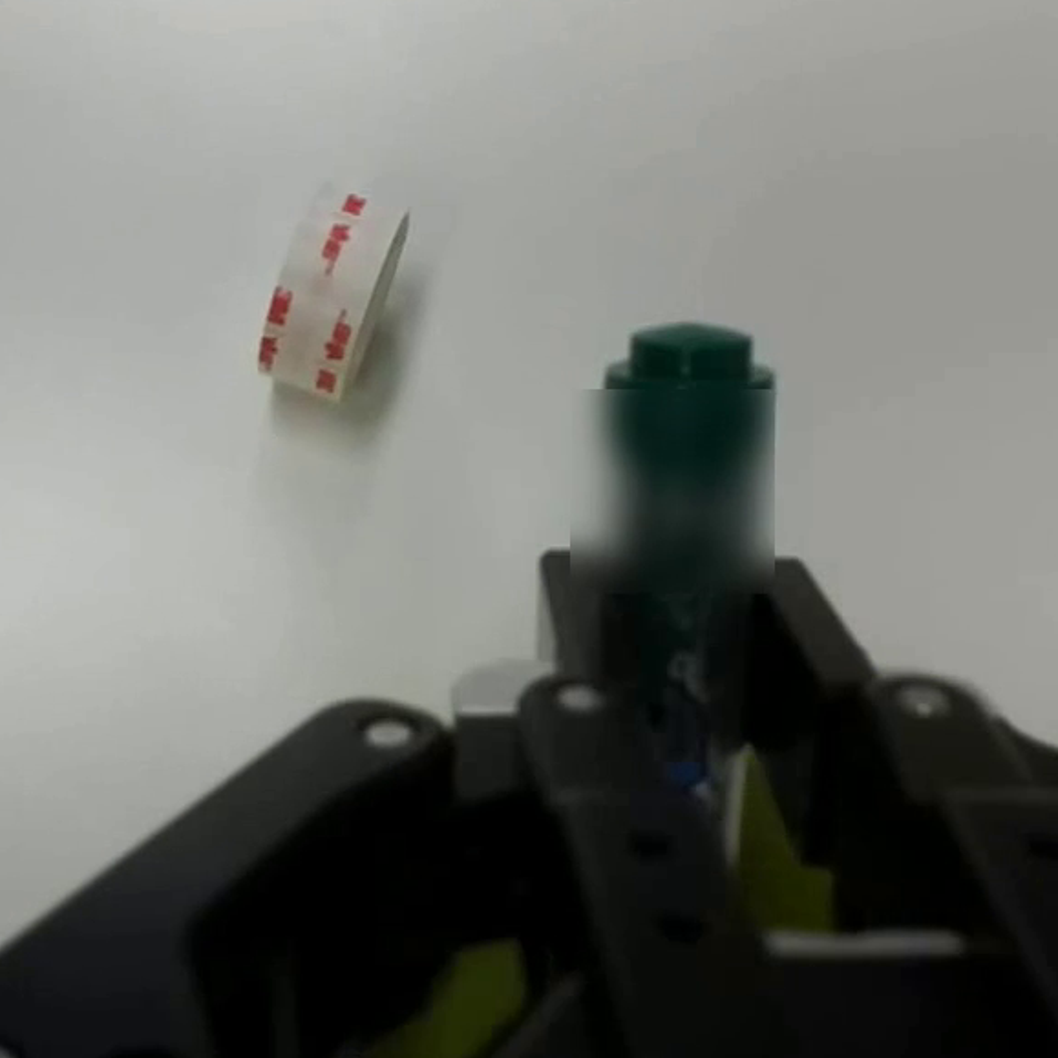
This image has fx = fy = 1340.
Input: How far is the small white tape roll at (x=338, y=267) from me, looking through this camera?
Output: 266 millimeters.
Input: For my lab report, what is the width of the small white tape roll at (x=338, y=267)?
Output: 21 millimeters.
